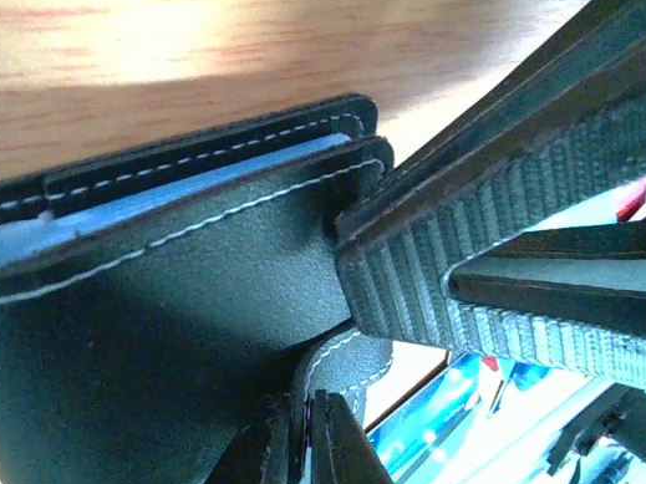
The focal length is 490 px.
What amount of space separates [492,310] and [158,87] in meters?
0.056

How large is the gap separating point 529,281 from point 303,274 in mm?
36

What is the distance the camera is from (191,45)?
68mm

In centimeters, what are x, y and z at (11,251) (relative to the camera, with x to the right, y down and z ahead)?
(-3.9, 0.1, 5.9)

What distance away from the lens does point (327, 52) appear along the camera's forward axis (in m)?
0.083

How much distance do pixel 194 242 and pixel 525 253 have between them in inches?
2.07

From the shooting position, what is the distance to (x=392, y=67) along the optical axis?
9.4 centimetres

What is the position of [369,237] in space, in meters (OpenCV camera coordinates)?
(0.006, -0.001, 0.068)

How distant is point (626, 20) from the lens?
6.9 centimetres

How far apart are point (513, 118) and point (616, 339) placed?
3.4 centimetres

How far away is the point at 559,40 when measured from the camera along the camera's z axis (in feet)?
0.242

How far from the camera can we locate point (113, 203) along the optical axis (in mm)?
68

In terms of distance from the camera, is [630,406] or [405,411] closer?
[405,411]

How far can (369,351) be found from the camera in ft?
0.343

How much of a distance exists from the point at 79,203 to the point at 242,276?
0.026 meters

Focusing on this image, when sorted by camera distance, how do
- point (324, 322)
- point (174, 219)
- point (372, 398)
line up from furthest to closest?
1. point (372, 398)
2. point (324, 322)
3. point (174, 219)

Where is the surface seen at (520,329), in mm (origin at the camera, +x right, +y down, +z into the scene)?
(27, 12, 69)

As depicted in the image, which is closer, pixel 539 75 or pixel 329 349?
pixel 539 75

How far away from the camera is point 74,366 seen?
64 millimetres

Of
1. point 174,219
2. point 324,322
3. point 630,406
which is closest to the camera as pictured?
point 174,219

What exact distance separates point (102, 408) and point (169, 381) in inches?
0.41

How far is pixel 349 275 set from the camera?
0.070m
